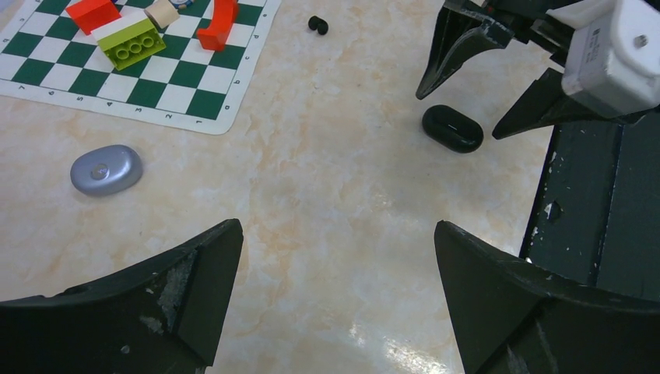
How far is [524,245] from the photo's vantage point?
0.323 meters

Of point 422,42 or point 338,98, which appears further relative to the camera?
point 422,42

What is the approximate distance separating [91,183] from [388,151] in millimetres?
297

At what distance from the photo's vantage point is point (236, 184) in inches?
13.67

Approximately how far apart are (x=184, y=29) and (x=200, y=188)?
229 millimetres

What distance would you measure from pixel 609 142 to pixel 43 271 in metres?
0.591

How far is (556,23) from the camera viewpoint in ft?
0.674

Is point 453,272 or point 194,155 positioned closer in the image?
point 453,272

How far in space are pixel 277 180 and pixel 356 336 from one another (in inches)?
6.62

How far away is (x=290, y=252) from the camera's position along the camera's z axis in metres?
0.320

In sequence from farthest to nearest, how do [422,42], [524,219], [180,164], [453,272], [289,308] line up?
[422,42], [180,164], [524,219], [289,308], [453,272]

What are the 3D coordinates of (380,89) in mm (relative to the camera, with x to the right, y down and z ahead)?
(54, -114, 395)

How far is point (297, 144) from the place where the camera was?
1.201 feet

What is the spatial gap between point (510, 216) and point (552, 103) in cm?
11.3

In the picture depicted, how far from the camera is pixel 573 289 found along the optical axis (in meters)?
0.077

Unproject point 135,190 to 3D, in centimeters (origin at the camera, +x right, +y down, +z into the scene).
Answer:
(-20.6, 0.4, 34.4)

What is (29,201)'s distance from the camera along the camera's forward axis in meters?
0.339

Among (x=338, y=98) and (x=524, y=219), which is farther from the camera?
(x=338, y=98)

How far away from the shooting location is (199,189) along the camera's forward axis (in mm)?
344

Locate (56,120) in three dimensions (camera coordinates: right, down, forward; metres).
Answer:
(-0.317, -0.076, 0.377)

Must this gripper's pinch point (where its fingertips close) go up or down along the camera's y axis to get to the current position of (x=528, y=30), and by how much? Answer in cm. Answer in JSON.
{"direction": "up", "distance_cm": 13.3}

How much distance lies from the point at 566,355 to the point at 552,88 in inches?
11.67

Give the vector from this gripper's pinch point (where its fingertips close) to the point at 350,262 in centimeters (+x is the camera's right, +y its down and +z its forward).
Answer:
(1.4, 5.1, 16.7)

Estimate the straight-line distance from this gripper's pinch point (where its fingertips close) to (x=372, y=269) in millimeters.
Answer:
178

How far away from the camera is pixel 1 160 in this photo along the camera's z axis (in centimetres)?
35.7

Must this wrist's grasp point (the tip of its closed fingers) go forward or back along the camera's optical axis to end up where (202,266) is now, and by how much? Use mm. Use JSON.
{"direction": "back", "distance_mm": 42}

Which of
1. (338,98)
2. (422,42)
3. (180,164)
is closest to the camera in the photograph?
(180,164)
